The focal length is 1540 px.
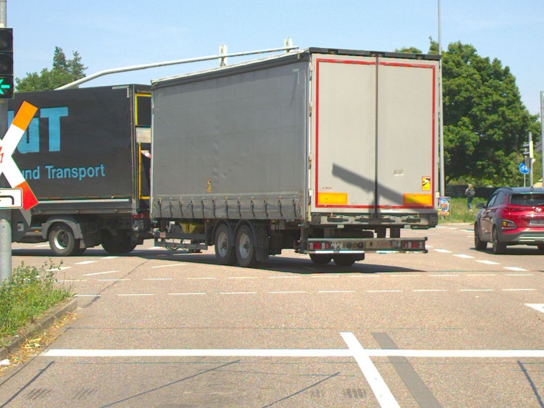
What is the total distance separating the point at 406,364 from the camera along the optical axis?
12986mm

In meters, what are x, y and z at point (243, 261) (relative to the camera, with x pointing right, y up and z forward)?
(-0.54, -1.07, 29.00)

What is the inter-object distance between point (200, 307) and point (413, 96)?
8999 mm

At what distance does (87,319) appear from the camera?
55.1 feet

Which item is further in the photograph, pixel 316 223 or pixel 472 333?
pixel 316 223

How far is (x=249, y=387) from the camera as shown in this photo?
11513 mm

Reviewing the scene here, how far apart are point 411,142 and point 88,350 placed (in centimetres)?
1307

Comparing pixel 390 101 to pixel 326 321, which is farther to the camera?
pixel 390 101

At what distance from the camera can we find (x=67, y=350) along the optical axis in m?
13.9

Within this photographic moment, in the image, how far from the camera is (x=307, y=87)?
1028 inches

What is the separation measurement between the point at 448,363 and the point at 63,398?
145 inches

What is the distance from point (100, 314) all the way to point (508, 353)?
541cm

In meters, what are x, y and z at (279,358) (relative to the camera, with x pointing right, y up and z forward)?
(0.06, -1.33, 13.38)

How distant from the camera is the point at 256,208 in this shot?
28.0m

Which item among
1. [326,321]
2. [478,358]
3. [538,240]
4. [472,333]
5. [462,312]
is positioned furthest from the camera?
[538,240]

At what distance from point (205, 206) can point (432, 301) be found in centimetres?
1113

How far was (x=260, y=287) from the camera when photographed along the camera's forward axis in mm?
22127

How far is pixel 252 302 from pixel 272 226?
859 centimetres

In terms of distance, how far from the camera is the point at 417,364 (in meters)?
13.0

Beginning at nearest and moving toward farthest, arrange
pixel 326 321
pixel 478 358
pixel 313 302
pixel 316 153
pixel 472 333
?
pixel 478 358, pixel 472 333, pixel 326 321, pixel 313 302, pixel 316 153

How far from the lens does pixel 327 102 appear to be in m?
25.5

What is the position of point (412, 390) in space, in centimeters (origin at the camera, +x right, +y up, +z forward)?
(103, -136, 1134)

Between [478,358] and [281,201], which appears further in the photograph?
[281,201]
